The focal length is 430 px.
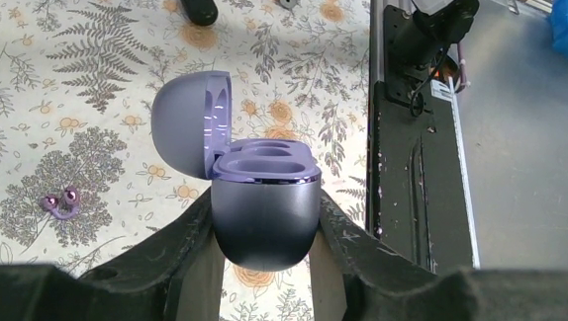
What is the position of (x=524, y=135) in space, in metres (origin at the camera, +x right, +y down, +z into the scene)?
(0.360, -0.037, 0.641)

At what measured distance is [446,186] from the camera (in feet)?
1.747

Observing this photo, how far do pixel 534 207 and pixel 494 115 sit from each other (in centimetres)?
15.0

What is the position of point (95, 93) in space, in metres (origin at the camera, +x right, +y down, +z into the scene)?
(-0.195, -0.070, 0.431)

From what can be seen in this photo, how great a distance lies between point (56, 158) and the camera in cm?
38.6

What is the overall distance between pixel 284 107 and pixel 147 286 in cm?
45.7

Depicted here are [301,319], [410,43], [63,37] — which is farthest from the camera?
[410,43]

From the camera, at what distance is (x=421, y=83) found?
1.964 feet

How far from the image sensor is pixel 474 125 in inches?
24.02

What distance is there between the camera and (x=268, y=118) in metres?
0.493

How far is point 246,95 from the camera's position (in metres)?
0.498

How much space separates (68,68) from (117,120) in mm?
79

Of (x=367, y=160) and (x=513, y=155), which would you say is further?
(x=513, y=155)

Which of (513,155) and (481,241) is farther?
(513,155)

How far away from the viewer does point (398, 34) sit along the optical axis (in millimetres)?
607

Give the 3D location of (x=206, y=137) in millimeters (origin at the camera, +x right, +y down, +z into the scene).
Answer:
(-23, -7, 128)

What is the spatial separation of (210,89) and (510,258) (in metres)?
0.499

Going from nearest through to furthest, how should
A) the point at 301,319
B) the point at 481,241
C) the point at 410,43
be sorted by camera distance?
the point at 301,319, the point at 481,241, the point at 410,43

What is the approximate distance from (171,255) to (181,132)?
0.052m

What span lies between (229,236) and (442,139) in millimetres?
522

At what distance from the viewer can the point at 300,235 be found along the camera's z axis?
10.3 centimetres

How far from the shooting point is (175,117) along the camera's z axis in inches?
5.08

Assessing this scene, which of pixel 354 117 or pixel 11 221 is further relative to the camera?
pixel 354 117
